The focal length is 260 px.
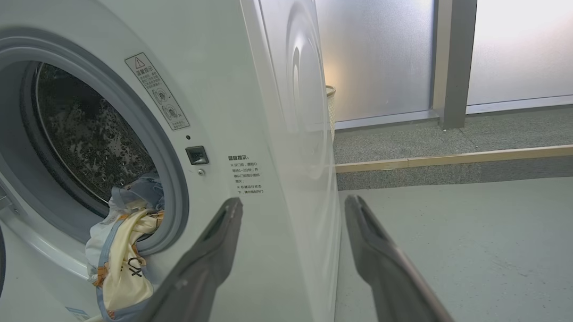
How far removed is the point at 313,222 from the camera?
411mm

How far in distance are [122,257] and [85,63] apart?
277 millimetres

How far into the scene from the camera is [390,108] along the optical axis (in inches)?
46.68

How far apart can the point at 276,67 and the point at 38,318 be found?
1.054 metres

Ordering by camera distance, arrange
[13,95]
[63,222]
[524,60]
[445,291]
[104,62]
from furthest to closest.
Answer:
[524,60] > [445,291] > [63,222] > [13,95] > [104,62]

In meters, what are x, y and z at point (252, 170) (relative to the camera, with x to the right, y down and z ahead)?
(-0.036, 0.010, 0.274)

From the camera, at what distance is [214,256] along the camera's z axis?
0.079 metres

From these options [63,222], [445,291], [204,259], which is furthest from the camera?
[445,291]

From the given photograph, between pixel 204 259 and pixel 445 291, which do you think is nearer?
pixel 204 259

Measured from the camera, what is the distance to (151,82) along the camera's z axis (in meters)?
0.272

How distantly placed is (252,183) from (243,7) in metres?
0.163

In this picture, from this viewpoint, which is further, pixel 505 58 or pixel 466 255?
pixel 505 58

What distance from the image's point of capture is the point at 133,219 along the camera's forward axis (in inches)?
16.89

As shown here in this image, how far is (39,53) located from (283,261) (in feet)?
1.202

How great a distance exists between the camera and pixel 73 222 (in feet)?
1.455

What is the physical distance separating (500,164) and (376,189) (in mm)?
422

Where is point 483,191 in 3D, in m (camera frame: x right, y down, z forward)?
(0.674, 0.103, 0.868)

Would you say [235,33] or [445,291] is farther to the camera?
[445,291]

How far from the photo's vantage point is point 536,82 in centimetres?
100.2

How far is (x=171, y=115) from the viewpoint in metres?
0.285

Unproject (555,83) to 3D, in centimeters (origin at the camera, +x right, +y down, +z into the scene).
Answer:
(107.9, -31.3, 98.8)

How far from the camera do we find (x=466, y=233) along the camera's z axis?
72.5cm

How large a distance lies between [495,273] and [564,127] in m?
0.698
